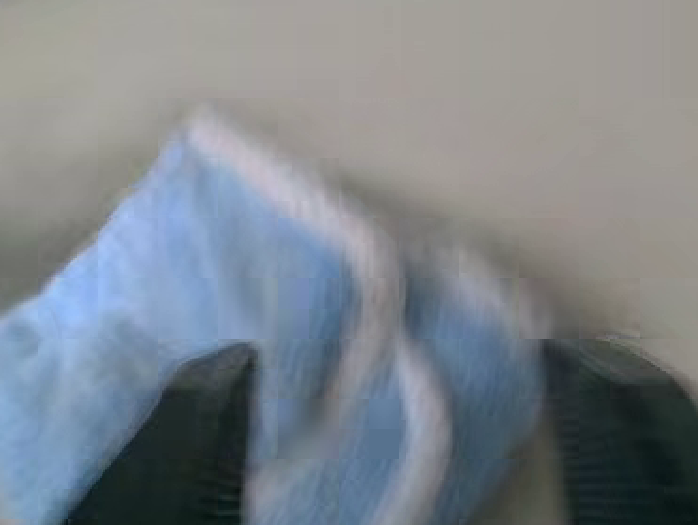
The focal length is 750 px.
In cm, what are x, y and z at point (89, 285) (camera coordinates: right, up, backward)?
(-8.2, -0.7, -23.1)

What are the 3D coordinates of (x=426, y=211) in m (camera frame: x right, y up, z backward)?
(0.021, 0.014, -0.210)

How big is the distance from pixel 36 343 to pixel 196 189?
6.9 centimetres

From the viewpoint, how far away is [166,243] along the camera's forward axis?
0.743 feet

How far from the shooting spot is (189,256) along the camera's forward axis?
0.217 metres

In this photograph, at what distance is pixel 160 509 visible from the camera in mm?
64

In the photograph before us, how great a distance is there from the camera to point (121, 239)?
0.237 m

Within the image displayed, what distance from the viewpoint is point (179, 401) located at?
78mm

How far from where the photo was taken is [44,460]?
0.192m

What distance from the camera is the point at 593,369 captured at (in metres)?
0.083

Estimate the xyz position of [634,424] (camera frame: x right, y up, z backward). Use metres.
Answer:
(0.028, -0.016, -0.073)

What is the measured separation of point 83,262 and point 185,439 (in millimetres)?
185

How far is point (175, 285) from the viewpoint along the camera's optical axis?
0.695 feet

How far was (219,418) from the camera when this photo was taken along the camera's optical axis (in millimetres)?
74
